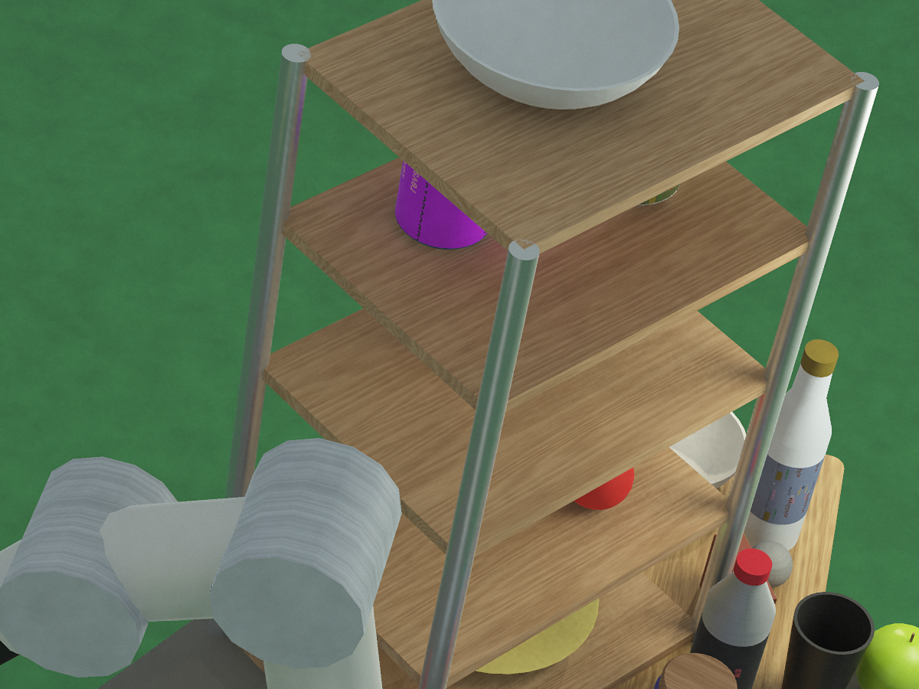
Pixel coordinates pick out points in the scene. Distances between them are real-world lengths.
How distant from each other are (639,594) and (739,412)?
4.351ft

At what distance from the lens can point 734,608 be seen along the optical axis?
2.544m

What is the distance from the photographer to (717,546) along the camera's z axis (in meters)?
2.619

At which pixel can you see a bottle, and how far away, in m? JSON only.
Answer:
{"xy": [738, 617], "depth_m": 2.545}

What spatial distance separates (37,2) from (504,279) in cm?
246.5

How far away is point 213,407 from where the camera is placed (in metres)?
3.892

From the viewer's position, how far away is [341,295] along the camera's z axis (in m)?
4.076

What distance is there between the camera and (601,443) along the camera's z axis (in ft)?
7.887

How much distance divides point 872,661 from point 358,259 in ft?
2.150

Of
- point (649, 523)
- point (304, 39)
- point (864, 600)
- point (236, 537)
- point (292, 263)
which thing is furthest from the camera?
point (304, 39)

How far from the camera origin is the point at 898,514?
392.7 centimetres

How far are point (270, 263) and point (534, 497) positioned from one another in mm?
271

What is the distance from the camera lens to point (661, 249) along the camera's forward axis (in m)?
2.342

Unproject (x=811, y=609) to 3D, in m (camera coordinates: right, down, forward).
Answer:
(0.304, 0.229, 2.633)

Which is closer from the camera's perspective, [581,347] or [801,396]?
[581,347]

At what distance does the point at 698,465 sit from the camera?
9.378 feet

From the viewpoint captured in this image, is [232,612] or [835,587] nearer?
[232,612]

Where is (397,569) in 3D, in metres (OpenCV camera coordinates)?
(-0.051, 0.183, 2.489)
